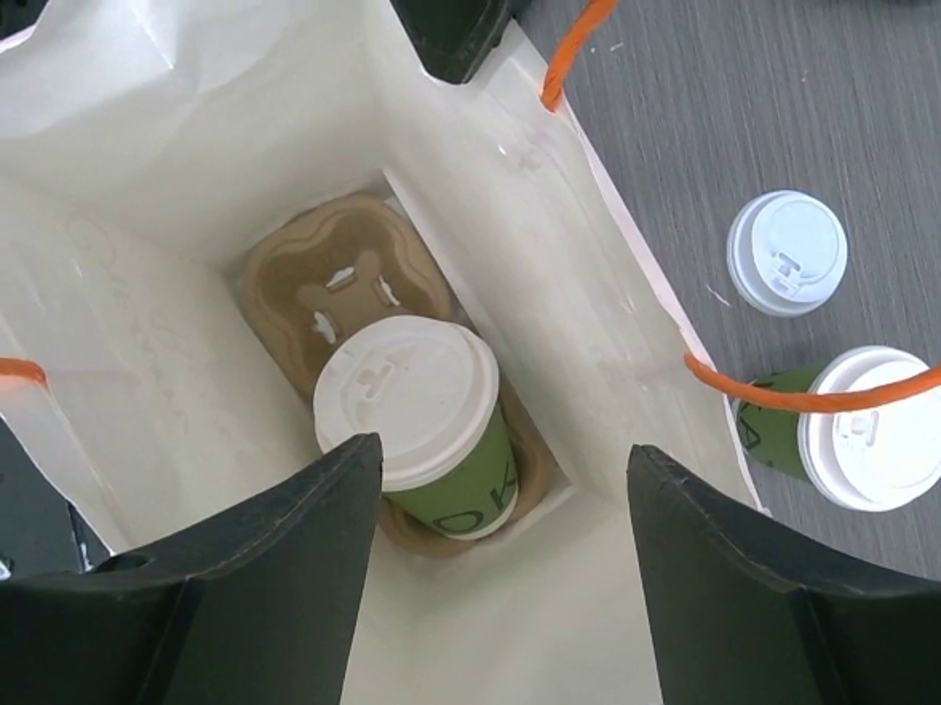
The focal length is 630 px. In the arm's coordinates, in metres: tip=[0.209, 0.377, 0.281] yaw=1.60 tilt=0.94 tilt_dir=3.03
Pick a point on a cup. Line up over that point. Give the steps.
Cup: pixel (412, 379)
Going straight down, the gripper lands at: (452, 439)
Gap right in the picture ≈ -0.017 m
Gap up in the picture ≈ 0.027 m
Picture right, in the arm's axes = (cos(yaw), sin(yaw)) = (cos(1.60), sin(1.60)) = (-0.029, 1.000)
Picture up, in the arm's axes = (-sin(yaw), cos(yaw)) = (-1.000, -0.029)
Move = gap right × picture right + gap up × picture up = -0.017 × (-0.029, 1.000) + 0.027 × (-1.000, -0.029) = (-0.027, -0.018) m
Goal = tip + move = (0.209, 0.377) + (-0.027, -0.018) = (0.182, 0.359) m
Distance to move = √((-0.027)² + (-0.018)²) = 0.032 m
Lined up before moving (within 0.02 m)? 0.032 ≥ 0.02, so no
